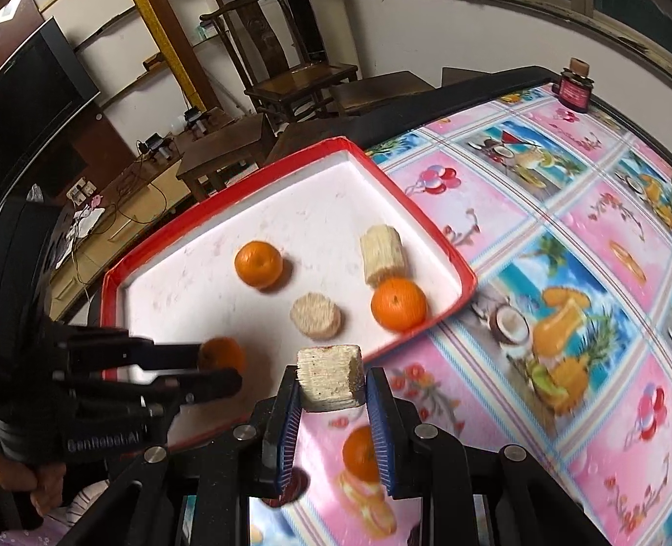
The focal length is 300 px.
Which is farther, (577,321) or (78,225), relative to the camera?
(78,225)

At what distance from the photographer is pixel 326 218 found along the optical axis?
0.265m

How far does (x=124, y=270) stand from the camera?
269 mm

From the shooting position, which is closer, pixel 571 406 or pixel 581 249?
pixel 571 406

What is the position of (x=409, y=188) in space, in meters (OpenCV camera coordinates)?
(0.071, -0.082, 0.276)

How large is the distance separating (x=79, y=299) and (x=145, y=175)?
92.7 centimetres

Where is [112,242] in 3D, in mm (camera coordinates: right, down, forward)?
(-1295, -205, 1393)

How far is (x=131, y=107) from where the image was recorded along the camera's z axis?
1.328 meters

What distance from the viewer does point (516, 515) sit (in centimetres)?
4.0

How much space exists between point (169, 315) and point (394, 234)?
209mm

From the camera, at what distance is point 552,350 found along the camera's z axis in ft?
0.551

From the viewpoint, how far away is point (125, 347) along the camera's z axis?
15.1 centimetres

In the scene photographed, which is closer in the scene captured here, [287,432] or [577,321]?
[287,432]

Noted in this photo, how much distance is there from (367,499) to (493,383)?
0.111 metres

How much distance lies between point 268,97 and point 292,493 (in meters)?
1.418

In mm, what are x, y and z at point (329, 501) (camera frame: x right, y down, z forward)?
(-3, 143, 149)

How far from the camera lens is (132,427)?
84 millimetres

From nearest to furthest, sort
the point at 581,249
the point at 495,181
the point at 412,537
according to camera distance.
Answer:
1. the point at 412,537
2. the point at 581,249
3. the point at 495,181

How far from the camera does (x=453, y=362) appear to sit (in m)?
0.184

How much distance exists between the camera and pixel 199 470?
62 mm

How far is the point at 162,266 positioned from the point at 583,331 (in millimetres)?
390

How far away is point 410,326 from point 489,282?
0.267 feet

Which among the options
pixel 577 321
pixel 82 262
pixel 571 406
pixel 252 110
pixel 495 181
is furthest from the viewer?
pixel 252 110
